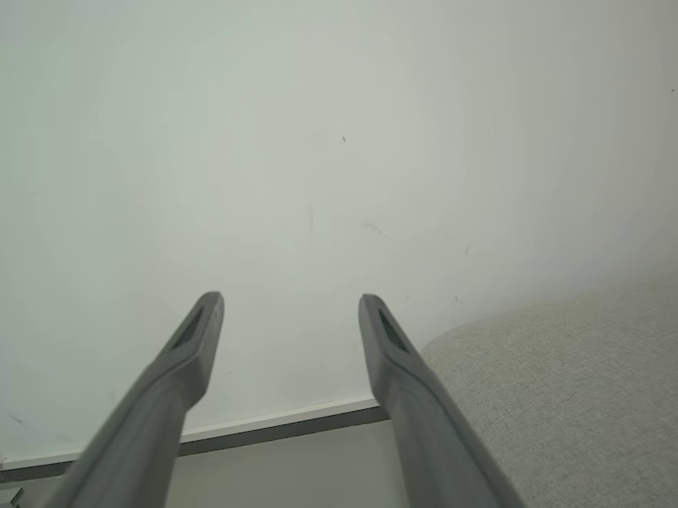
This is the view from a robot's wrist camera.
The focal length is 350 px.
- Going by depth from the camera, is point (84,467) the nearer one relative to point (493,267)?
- Yes
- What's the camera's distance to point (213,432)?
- Approximately 72.6cm
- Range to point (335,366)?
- Approximately 71.7cm
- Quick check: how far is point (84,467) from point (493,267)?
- Approximately 71.4cm
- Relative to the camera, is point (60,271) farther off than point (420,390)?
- Yes
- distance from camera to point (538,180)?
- Approximately 64.4cm
